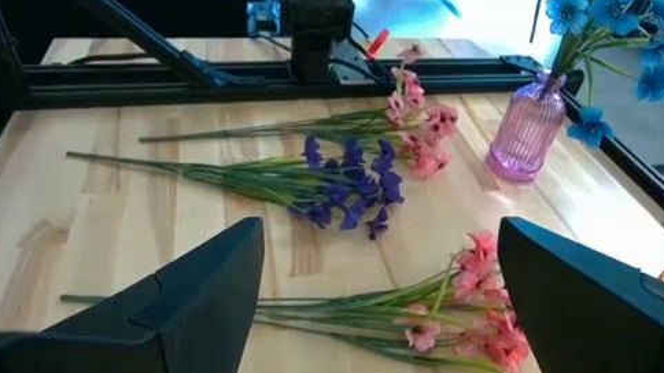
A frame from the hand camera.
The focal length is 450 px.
1. Give the pixel coordinates of a pink sprig. If it isn't there, say skip.
476,299
2. Based on this photo, what's the distance between the surface at 272,177 and the surface at 471,59?
Around 16.4 inches
